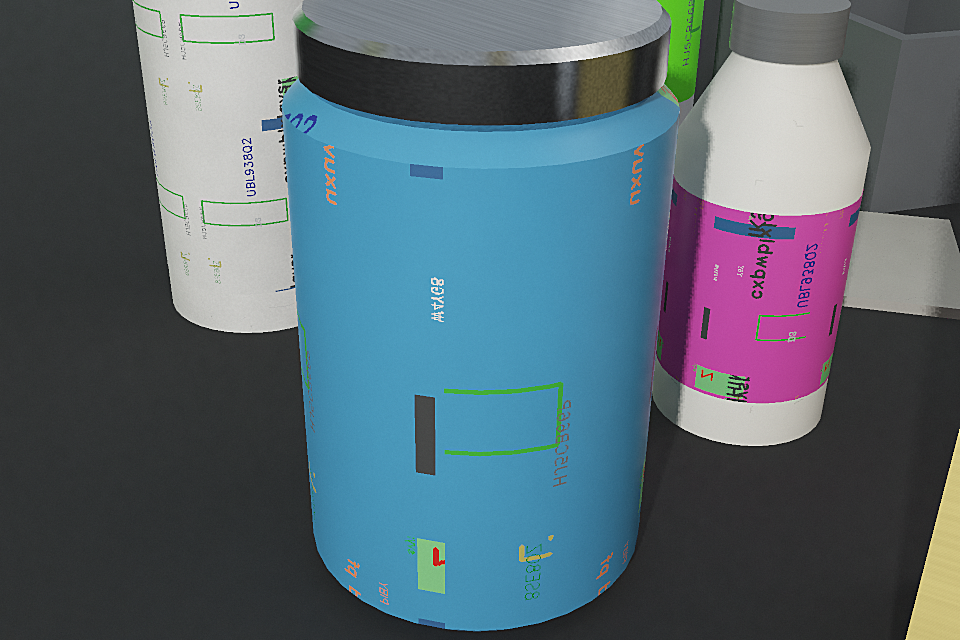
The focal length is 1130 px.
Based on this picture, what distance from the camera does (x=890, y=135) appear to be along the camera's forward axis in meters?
0.473

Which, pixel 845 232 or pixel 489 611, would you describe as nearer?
pixel 489 611

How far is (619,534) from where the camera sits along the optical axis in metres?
0.268

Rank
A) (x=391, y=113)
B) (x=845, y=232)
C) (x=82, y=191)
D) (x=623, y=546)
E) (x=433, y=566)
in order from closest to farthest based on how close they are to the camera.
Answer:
(x=391, y=113), (x=433, y=566), (x=623, y=546), (x=845, y=232), (x=82, y=191)

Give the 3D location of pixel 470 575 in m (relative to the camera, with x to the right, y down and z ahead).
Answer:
(-0.002, 0.057, 0.252)

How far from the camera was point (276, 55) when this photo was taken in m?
0.351

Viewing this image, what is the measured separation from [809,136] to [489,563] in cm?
13.9

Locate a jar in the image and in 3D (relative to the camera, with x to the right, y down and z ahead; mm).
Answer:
[478, 294], at (0, -5, 218)

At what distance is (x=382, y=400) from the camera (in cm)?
23.5

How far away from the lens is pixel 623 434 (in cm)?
25.2

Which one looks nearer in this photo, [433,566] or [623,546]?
[433,566]

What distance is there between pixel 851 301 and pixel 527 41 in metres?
0.246

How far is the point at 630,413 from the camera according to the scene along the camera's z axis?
0.252 meters

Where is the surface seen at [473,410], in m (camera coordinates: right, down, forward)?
(-0.001, 0.018, 0.231)

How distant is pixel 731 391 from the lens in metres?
0.328

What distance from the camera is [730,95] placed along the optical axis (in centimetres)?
30.2

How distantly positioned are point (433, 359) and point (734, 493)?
0.415 feet

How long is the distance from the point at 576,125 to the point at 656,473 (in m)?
0.141
